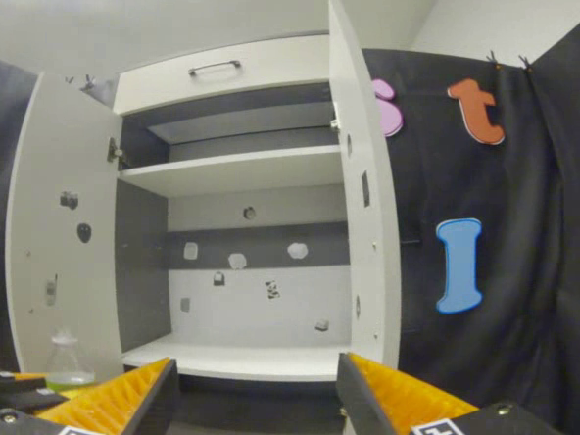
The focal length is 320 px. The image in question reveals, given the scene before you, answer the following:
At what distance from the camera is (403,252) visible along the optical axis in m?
0.885

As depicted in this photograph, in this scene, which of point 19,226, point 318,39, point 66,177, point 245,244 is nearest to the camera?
point 19,226

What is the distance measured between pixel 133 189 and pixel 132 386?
680 mm

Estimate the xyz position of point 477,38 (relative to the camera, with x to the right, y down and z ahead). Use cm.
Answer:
(105.4, -109.6, 121.2)

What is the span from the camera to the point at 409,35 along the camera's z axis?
82.58 inches

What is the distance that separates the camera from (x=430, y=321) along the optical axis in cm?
85.6

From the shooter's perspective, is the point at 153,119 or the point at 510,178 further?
the point at 510,178

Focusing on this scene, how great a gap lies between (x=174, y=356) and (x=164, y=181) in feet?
1.539

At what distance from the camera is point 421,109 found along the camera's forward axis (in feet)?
3.037

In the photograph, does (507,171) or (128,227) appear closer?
(128,227)

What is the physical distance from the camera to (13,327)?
0.963 ft

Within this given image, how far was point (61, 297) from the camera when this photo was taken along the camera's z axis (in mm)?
403

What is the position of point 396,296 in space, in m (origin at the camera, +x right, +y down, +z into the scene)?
(0.096, 0.078, 0.259)

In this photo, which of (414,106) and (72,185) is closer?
(72,185)

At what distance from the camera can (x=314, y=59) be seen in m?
0.602

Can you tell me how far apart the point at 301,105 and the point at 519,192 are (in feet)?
2.596

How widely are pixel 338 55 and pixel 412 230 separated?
2.127 ft

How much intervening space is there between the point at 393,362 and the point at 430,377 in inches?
32.79

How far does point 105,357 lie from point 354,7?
2560 mm

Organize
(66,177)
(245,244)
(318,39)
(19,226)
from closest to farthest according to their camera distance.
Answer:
1. (19,226)
2. (66,177)
3. (318,39)
4. (245,244)

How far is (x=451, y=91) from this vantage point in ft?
3.034

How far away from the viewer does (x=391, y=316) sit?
0.254 m

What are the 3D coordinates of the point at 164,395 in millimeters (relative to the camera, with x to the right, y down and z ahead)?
(-53, 89, 109)
